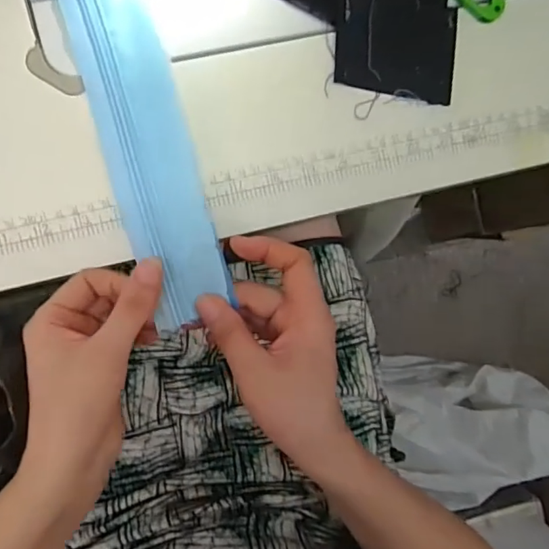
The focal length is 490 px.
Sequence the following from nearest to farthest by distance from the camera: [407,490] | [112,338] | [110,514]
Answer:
[112,338] → [407,490] → [110,514]

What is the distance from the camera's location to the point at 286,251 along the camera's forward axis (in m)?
0.306

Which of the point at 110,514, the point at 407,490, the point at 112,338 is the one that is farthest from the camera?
the point at 110,514

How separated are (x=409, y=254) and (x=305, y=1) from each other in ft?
2.548

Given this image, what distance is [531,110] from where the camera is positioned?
1.173ft

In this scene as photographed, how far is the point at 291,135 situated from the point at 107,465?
23.8cm

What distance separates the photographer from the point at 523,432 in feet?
3.040

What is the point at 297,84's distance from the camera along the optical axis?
334 mm

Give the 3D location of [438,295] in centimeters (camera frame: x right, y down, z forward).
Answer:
(35.2, 4.5, 109.1)

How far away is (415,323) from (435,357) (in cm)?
8.4

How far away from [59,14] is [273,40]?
0.461ft

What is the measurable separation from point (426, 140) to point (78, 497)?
317mm

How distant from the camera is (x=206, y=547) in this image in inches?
15.13

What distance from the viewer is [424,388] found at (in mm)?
972

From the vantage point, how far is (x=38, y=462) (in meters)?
0.255

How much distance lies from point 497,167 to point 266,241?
176mm

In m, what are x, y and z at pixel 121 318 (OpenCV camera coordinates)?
(-0.088, 0.025, 0.275)

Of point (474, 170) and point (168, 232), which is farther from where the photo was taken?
point (474, 170)

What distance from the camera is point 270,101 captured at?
13.03 inches

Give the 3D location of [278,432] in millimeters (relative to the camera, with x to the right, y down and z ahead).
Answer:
(2, 97, 302)

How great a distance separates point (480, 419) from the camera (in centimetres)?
94.2

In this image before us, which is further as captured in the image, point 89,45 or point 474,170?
point 474,170

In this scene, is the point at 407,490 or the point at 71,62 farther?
the point at 407,490
